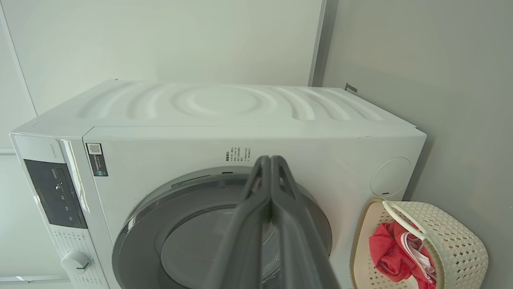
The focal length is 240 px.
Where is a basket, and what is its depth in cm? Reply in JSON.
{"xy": [456, 249], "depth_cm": 40.3}
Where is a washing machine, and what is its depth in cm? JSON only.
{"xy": [137, 155], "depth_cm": 43.5}
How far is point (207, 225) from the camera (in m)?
0.53
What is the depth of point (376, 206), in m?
0.53
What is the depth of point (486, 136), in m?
0.42
